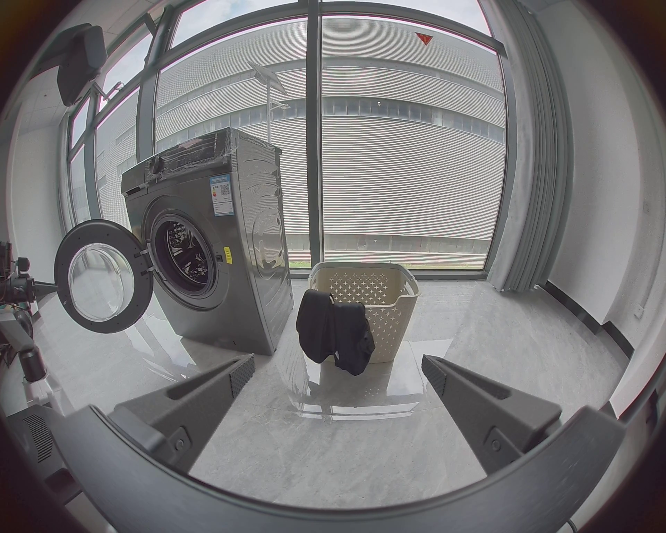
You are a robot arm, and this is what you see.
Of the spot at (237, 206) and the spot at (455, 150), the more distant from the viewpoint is the spot at (455, 150).
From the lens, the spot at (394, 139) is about 98.1 cm away.
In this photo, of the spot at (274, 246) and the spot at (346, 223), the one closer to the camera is the spot at (274, 246).
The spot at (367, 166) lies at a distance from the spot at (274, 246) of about 81.9 cm.
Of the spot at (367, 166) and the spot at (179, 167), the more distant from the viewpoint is the spot at (367, 166).
